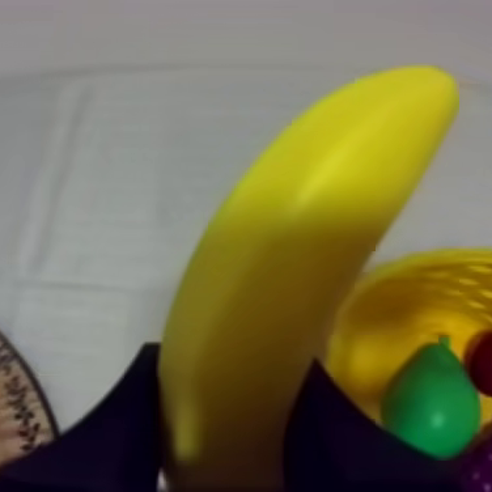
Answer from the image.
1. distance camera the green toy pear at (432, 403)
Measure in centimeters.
28.6 cm
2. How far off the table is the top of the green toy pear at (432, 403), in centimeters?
5.6 cm
